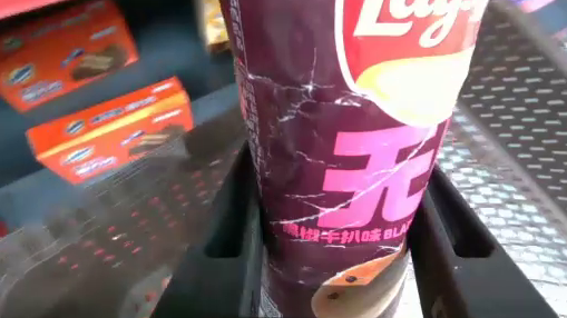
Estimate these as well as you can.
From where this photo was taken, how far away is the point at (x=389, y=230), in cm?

~8.6 cm.

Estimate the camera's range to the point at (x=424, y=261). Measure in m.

~0.089 m.

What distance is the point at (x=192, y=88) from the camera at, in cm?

~57.9 cm.

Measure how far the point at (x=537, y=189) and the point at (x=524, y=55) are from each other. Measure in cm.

~11.3 cm.

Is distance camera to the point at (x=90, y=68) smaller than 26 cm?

No.

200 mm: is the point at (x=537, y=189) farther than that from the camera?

Yes.

